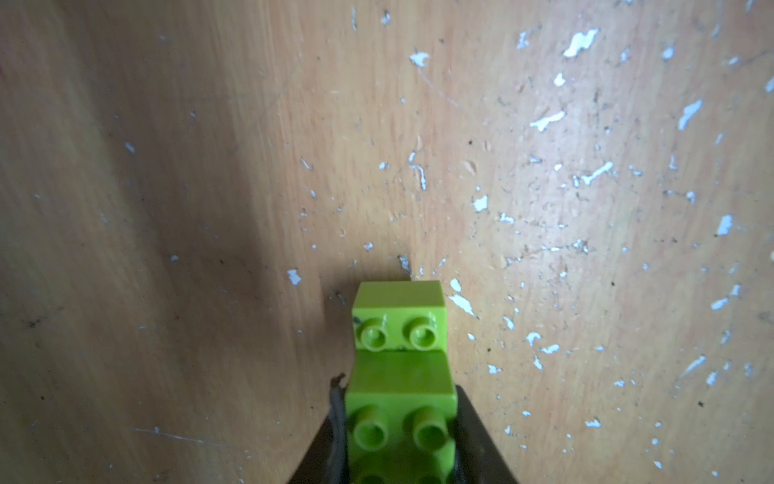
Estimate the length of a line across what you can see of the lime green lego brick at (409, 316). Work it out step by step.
Real size ≈ 2.9 cm
Opposite edges: (352, 316), (446, 316)
Size in the image = 446 − 352 = 94 px
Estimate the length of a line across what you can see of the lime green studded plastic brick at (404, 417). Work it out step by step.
Real size ≈ 2.8 cm
Opposite edges: (347, 417), (455, 417)
Size in the image = 455 − 347 = 108 px
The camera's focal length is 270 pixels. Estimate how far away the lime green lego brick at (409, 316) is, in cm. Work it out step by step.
Depth = focal length × real size ÷ size in the image = 270 × 2.9 ÷ 94 = 8.3 cm
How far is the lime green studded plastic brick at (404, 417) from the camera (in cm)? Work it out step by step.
Depth = focal length × real size ÷ size in the image = 270 × 2.8 ÷ 108 = 7.0 cm
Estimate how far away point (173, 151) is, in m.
0.110
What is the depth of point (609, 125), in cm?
10.3
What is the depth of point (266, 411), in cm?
15.4
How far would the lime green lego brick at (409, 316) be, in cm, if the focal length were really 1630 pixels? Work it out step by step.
Depth = focal length × real size ÷ size in the image = 1630 × 2.9 ÷ 94 = 50.3 cm
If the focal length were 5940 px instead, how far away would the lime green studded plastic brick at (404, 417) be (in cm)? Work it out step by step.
Depth = focal length × real size ÷ size in the image = 5940 × 2.8 ÷ 108 = 154.0 cm
